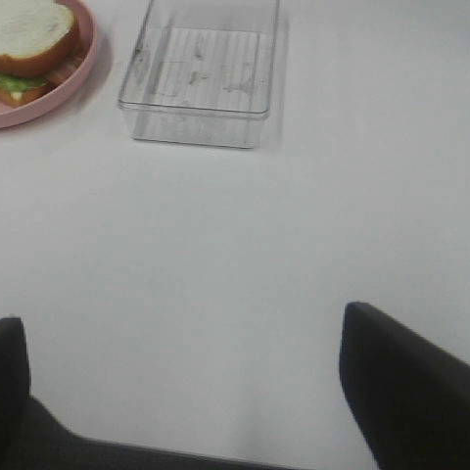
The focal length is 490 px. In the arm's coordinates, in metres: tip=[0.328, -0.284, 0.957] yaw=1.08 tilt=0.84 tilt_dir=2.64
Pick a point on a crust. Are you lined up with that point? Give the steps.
Crust: at (34, 66)
Spot straight below the gripper: (164, 424)
Gap right in the image ≈ -0.122 m
Gap up in the image ≈ 0.310 m
Image right, in the arm's axes = (cos(yaw), sin(yaw)) = (cos(1.08), sin(1.08)) = (0.471, 0.882)
Image up, in the arm's axes = (-sin(yaw), cos(yaw)) = (-0.882, 0.471)
Move = gap right × image right + gap up × image up = -0.122 × (0.471, 0.882) + 0.310 × (-0.882, 0.471) = (-0.331, 0.038) m
Target = tip + move = (0.328, -0.284) + (-0.331, 0.038) = (-0.003, -0.246) m
Length of the move = √((-0.331)² + 0.038²) = 0.333 m
Lined up (within 0.02 m)? 0.333 ≥ 0.02, so no
